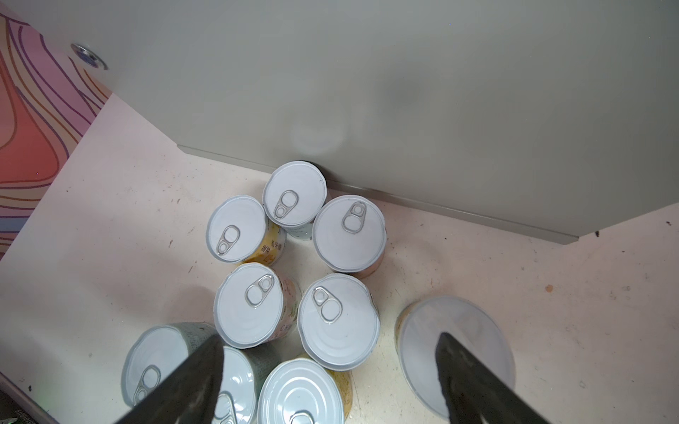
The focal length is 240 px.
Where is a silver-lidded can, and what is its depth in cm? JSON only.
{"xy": [338, 320], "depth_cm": 21.5}
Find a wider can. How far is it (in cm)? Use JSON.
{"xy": [258, 296], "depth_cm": 23.8}
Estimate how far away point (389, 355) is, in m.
0.25
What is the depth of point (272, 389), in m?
0.21
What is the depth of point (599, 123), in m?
0.13
